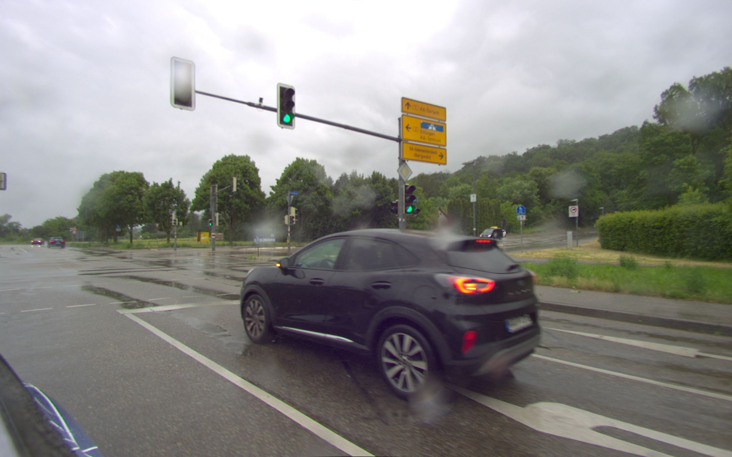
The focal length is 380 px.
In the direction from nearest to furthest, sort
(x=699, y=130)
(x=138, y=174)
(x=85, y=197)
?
(x=138, y=174) → (x=85, y=197) → (x=699, y=130)

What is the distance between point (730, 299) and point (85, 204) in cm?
7589

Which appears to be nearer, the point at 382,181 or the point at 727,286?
the point at 727,286

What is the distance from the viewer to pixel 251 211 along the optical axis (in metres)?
52.8

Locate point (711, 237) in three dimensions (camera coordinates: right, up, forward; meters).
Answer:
(16.60, -0.49, 17.95)

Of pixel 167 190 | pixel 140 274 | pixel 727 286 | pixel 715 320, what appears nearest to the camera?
pixel 715 320

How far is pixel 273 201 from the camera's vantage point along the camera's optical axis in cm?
5197

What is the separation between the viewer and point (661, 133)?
74485 mm

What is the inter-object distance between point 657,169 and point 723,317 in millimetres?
81669

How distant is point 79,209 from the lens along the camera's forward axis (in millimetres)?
70711

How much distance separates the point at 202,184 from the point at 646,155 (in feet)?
260

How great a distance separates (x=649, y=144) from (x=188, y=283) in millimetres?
88497

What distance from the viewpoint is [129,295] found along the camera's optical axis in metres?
9.44

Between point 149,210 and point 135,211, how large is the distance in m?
5.60

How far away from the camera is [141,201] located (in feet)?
187

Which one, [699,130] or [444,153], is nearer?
[444,153]

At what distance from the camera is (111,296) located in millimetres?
9295

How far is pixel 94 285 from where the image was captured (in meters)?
11.6

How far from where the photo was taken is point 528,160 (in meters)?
24.1

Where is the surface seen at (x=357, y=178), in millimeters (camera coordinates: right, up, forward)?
(-433, 7015, 55995)

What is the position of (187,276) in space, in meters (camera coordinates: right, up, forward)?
(-6.59, -1.82, 14.49)

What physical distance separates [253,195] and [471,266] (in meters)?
50.0

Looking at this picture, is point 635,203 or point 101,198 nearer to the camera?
point 101,198
